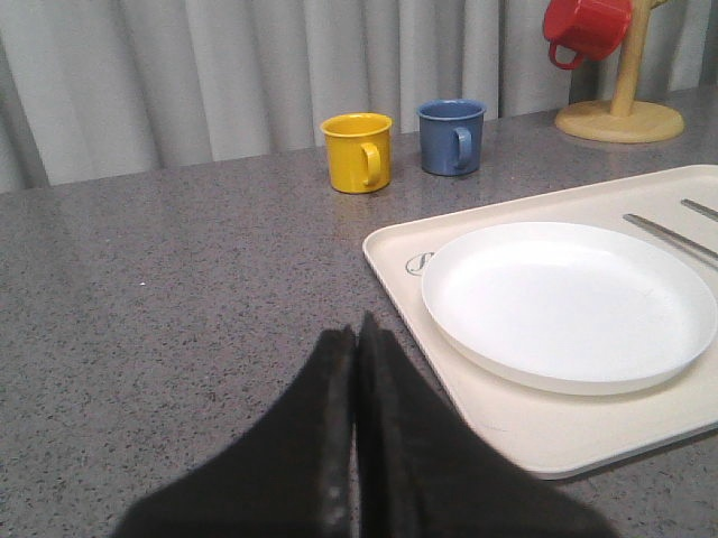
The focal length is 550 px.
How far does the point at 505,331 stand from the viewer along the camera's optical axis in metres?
0.37

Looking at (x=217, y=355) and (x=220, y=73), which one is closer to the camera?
(x=217, y=355)

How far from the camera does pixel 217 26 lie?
0.65 meters

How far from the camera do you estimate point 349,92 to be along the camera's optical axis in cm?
73.6

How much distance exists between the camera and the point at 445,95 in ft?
2.58

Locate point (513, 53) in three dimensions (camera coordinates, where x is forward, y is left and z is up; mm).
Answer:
(777, -215, 268)

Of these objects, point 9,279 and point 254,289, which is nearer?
point 254,289

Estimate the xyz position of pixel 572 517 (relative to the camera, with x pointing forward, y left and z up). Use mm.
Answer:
(58, -22, -29)

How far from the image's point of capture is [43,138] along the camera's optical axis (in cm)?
66.0

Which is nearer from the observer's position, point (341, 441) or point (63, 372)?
point (341, 441)

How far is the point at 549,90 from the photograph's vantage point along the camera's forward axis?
2.667 feet

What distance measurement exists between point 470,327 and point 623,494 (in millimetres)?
139

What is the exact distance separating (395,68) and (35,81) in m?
0.44

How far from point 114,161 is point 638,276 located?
23.50 inches

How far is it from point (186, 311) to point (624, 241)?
0.34 meters

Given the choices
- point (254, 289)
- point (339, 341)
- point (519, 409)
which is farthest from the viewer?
point (254, 289)

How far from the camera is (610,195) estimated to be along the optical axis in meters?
0.55

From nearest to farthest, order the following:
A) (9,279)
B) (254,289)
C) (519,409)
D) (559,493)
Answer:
1. (559,493)
2. (519,409)
3. (254,289)
4. (9,279)

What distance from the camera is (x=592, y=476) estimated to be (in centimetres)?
27.3

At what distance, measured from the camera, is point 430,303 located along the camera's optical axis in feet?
1.26

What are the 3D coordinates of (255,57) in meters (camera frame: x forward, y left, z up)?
(0.683, 0.129, 0.231)

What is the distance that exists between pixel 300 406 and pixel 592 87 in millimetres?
879

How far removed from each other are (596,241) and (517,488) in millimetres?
418
